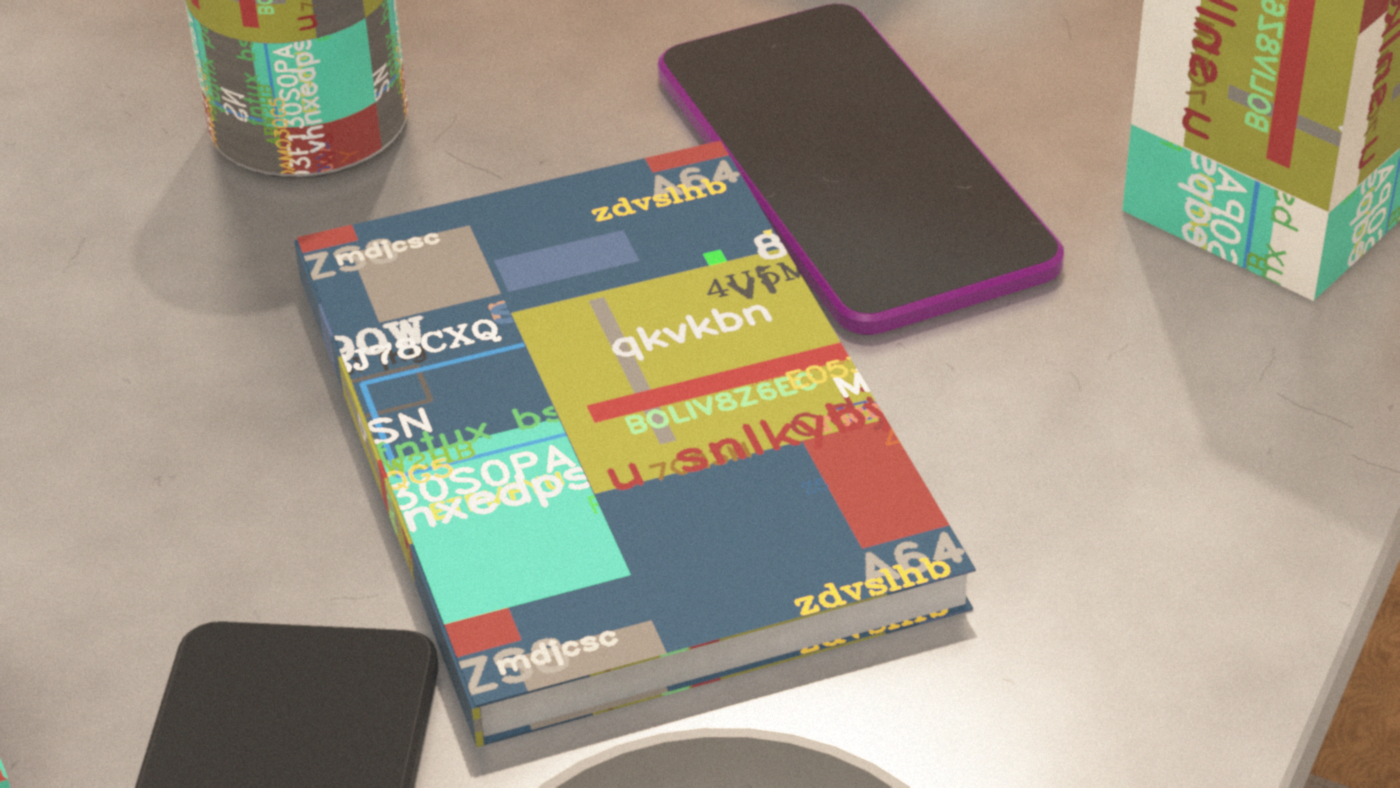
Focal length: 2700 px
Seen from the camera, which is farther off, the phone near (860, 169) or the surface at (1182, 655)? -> phone near (860, 169)
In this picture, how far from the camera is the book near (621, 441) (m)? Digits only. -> 0.756
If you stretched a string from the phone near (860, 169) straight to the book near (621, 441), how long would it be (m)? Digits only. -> 0.152
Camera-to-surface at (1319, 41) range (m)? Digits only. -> 0.763
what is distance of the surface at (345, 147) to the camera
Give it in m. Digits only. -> 0.868
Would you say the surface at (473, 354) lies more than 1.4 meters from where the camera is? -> nope
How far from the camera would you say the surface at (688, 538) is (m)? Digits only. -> 0.727
